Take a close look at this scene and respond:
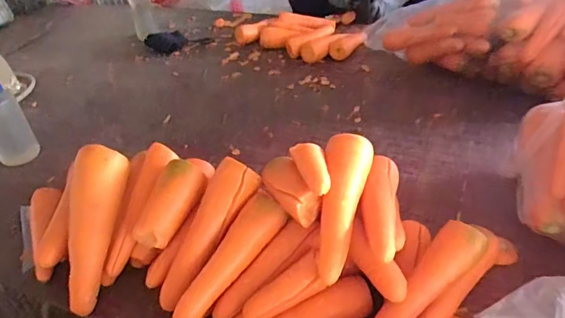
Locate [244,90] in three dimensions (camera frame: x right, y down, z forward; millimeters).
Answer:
(-94, -164, 1098)

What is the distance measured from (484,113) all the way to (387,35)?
0.33 m

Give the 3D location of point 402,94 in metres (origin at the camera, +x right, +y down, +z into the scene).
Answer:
(0.267, -0.143, 1.019)

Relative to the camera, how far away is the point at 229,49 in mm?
1267

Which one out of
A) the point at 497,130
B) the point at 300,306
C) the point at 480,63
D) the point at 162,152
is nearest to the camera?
the point at 300,306

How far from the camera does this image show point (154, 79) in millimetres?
1184

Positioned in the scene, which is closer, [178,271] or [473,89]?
[178,271]

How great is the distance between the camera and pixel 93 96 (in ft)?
3.69

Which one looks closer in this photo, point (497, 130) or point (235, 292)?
point (235, 292)

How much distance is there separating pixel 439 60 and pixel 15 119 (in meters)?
0.89

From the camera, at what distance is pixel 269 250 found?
564 mm

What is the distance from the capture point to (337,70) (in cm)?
113.2

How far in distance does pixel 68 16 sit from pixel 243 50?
0.64m

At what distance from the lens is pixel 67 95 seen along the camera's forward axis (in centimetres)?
112.0

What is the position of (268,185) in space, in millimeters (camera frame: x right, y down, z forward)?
(-20, 36, 594)

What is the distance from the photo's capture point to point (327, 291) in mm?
530

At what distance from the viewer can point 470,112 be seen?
0.93 m

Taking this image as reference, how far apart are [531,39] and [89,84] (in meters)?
1.03

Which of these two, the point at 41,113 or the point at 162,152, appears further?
the point at 41,113

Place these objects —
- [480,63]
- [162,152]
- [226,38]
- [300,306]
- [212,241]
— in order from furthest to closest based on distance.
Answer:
[226,38] > [480,63] > [162,152] > [212,241] > [300,306]

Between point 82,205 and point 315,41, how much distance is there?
759mm

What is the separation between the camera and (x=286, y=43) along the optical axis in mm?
1210

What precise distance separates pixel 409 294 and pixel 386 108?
535 mm
